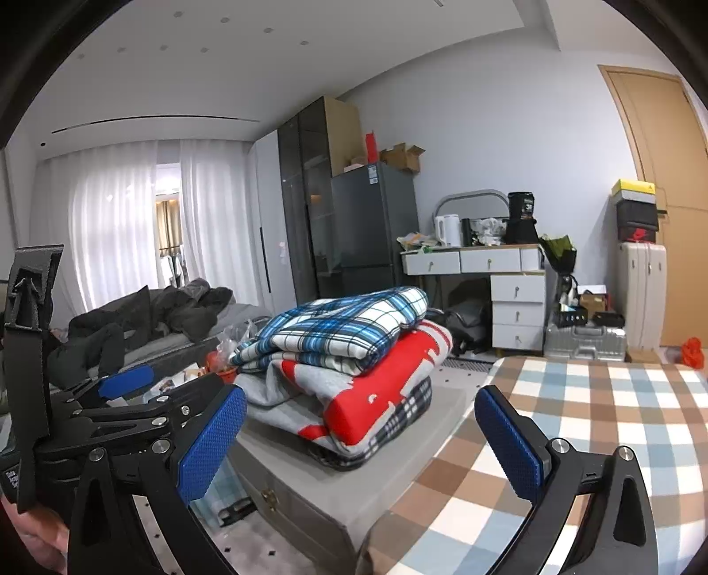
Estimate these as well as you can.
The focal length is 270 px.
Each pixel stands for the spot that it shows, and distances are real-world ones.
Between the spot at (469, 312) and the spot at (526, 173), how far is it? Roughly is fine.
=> 1.0 m
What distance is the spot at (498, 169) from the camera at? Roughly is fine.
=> 1.5 m
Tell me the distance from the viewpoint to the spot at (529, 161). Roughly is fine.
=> 1.4 m
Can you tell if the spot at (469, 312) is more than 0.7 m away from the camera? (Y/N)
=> Y
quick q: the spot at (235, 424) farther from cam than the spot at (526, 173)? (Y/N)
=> N
